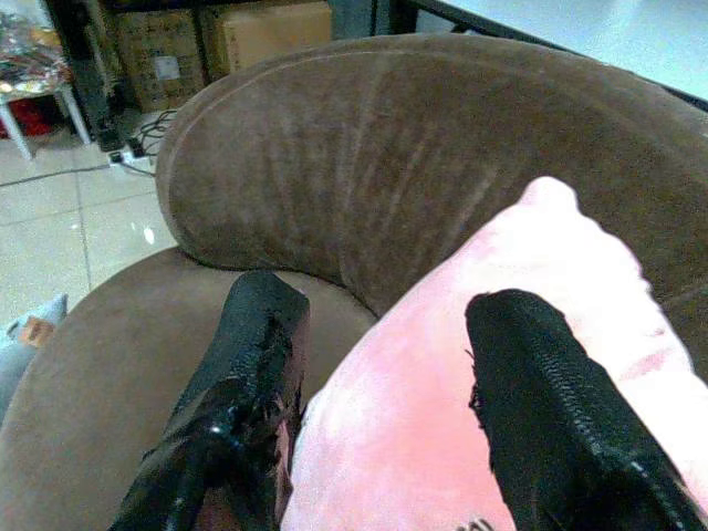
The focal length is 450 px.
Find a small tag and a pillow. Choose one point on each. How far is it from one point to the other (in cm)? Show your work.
Small tag: at (38, 331), depth ≈ 66.4 cm
Pillow: at (392, 450), depth ≈ 25.7 cm
Offset across the image ≈ 49.0 cm
Depth offset = 66.4 − 25.7 = 40.7 cm
Straight-line distance = √(offset across the image² + depth offset²) = √(49.0² + 40.7²) = 63.7 cm
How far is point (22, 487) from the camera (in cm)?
45.9
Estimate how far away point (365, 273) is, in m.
0.635
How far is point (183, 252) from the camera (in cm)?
76.4
